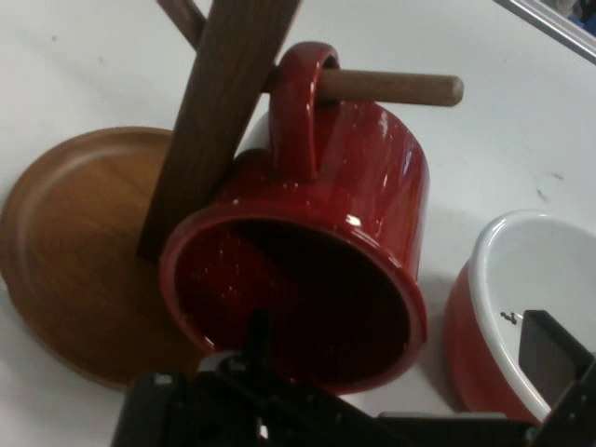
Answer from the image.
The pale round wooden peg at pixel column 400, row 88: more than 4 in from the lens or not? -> Yes.
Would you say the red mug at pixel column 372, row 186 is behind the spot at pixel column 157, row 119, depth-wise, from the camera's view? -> No.
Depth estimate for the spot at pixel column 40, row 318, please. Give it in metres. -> ~0.250 m.
